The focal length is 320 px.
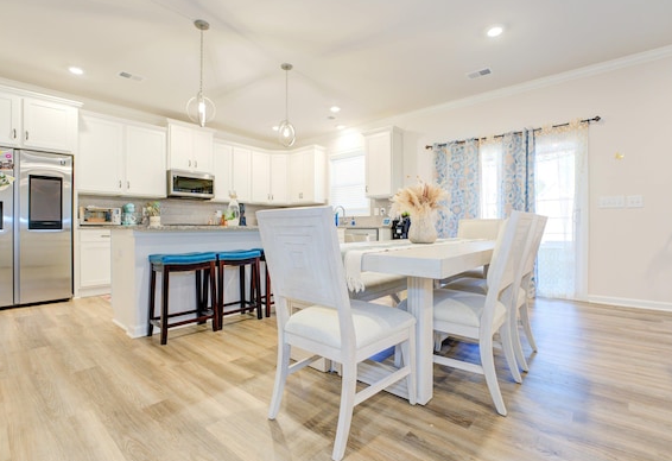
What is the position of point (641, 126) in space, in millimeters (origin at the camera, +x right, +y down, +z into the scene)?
(3226, -1097, 3274)

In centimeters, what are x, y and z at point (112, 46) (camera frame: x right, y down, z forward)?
(-220, -181, 313)

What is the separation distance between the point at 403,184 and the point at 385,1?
2888mm

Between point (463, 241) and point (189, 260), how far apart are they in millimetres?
2230

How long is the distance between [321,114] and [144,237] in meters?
3.31

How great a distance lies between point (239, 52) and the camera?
3214mm

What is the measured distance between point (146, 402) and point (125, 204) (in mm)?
3971

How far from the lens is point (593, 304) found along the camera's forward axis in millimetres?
3480

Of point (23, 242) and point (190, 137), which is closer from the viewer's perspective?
point (23, 242)

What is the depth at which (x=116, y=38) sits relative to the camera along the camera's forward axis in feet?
9.82

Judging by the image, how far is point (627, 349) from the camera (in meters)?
2.24

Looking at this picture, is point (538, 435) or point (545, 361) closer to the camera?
point (538, 435)

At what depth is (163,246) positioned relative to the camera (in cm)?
278

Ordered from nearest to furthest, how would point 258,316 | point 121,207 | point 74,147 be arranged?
point 258,316 < point 74,147 < point 121,207

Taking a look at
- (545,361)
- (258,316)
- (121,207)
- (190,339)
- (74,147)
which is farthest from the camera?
(121,207)

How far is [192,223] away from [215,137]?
5.35ft

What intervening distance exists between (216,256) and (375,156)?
3.11 meters

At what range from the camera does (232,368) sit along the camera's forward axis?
206 cm

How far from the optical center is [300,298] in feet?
4.54

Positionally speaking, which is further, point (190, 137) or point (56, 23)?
point (190, 137)

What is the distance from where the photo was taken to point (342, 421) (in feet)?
4.11

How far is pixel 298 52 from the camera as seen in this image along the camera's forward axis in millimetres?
3220

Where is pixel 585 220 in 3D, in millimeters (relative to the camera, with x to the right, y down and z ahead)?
(2860, -117, 3574)
